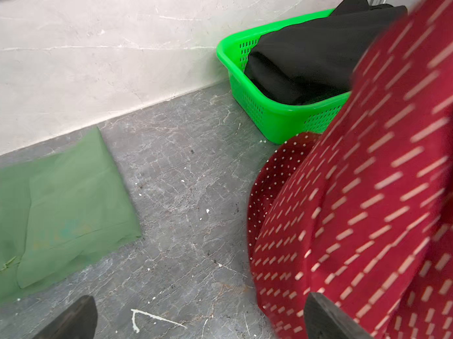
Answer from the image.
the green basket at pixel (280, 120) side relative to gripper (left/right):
right
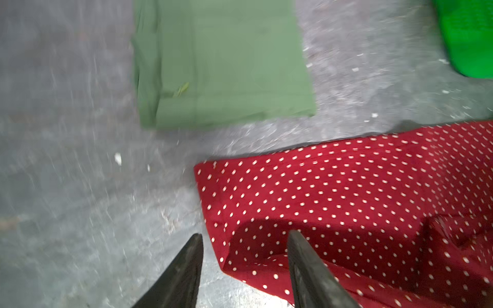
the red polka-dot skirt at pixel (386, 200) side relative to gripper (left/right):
right
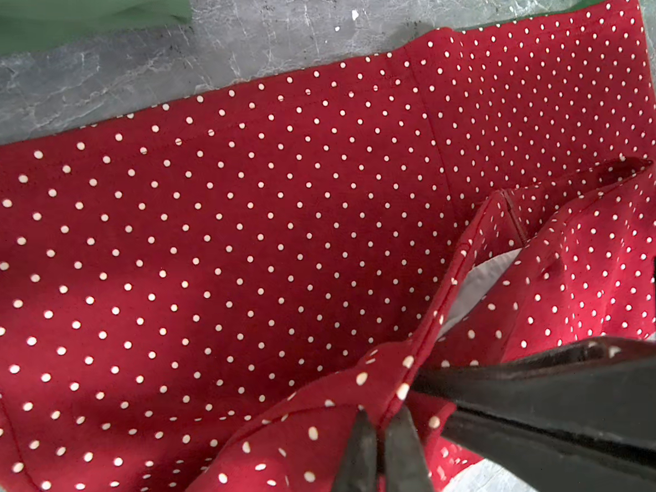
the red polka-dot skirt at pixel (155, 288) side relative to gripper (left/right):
left
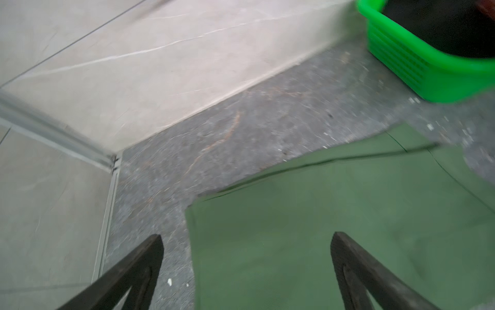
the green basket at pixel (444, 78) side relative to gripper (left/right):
right
